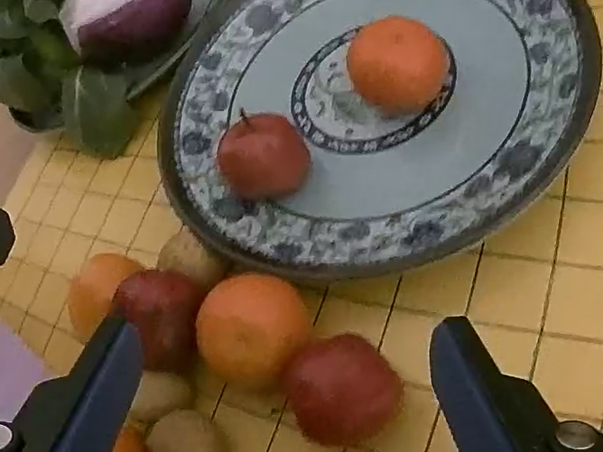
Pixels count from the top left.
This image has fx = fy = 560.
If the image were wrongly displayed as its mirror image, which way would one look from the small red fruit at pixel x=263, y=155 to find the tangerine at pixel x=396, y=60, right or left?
left
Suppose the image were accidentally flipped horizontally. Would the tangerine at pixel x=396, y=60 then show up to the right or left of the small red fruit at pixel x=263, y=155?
left
